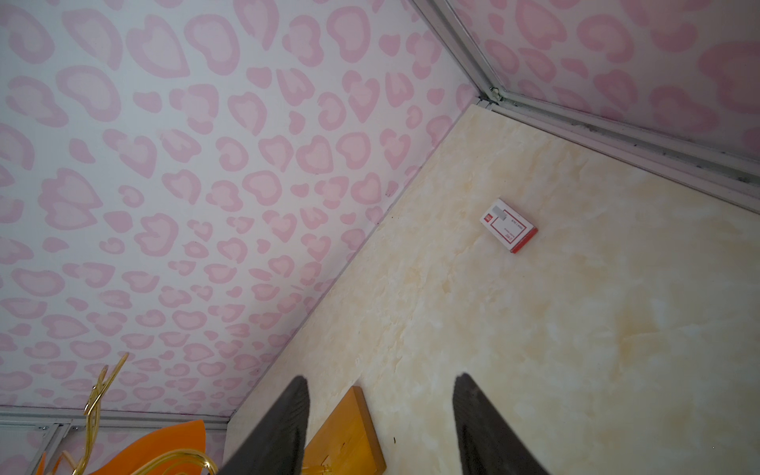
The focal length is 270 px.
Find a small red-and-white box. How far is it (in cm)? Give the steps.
Position in the image: (502, 220)
Endpoints: (490, 207), (526, 242)
Apparent size = √((526 - 490)² + (242 - 207)²) = 50 px
True size ≈ 6.9 cm
Depth = focal length × true size / apparent size = 270 × 6.9 / 50 = 37.3 cm
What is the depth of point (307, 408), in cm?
9.7
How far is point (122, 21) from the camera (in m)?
0.365
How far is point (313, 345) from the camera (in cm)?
63.7
